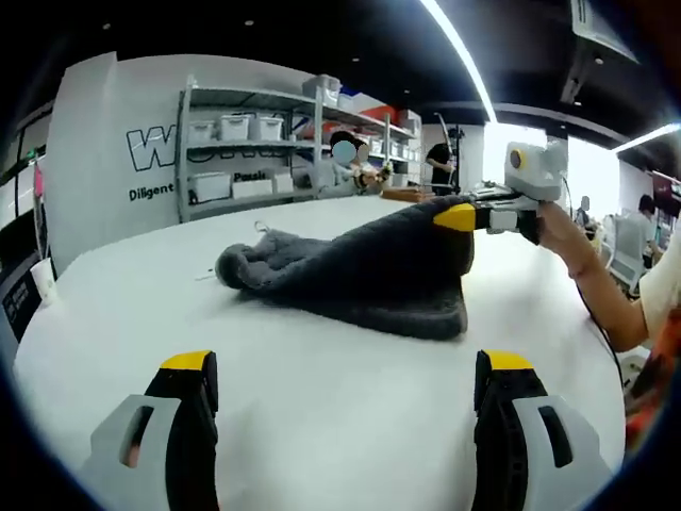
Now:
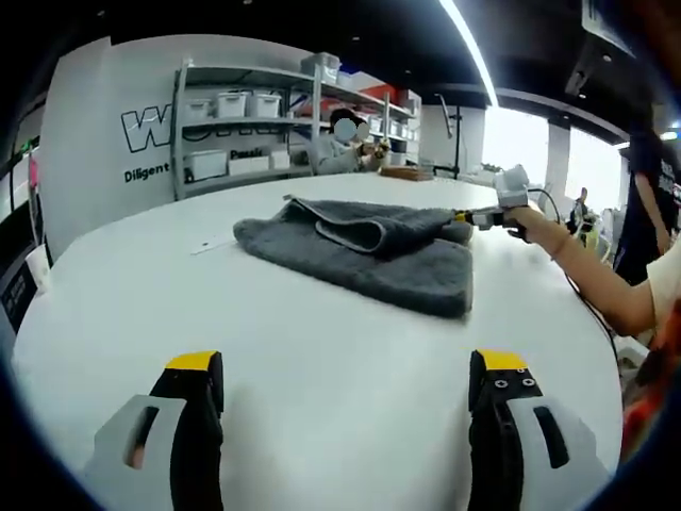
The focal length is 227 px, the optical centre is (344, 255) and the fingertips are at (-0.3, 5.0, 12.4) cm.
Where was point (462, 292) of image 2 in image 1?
[457, 315]
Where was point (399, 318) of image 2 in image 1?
[394, 344]
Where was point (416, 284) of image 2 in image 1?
[411, 311]
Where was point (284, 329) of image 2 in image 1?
[280, 357]
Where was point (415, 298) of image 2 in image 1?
[410, 324]
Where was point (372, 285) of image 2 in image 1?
[368, 314]
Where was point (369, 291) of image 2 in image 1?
[365, 321]
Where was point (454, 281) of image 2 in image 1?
[449, 305]
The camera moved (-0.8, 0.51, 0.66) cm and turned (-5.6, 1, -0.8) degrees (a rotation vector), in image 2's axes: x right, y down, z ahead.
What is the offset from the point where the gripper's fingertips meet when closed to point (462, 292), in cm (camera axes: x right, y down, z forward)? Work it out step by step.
Match in image 1: (457, 315)
Lens distortion: significant, but it mostly cancels in the depth
With the camera's turn undone = (457, 315) rotated by (5.6, -1, 0.8) degrees = (449, 293)
Disparity in x = 449 - 462 = -13 px
Pixels from centre = 449 - 344 = 105 px
Depth = (focal length · move right - pixels from centre · move ahead) / disparity = (227 · (-0.8) - 105 · 0.66) / (-13) = (-181.6 - 69.3) / (-13) = -250.9 / (-13) = 19.3 cm
Right of the camera ≈ 11.2 cm
Down from the camera ≈ 3.5 cm
Offset = (right, down, depth) - fingertips = (11.2, 3.5, 19.3) - (-0.3, 5.0, 12.4) = (11.5, -1.5, 6.9) cm
Between the fingers? no
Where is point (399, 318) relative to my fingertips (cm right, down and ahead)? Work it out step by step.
Match in image 1: (394, 344)
Lens distortion: too large to triangulate
Estimated depth ≈ 19.5 cm
Right of the camera ≈ 4.9 cm
Down from the camera ≈ 5.7 cm
Offset = (right, down, depth) - fingertips = (4.9, 5.7, 19.5) - (-0.3, 5.0, 12.4) = (5.2, 0.7, 7.1) cm
Between the fingers? no
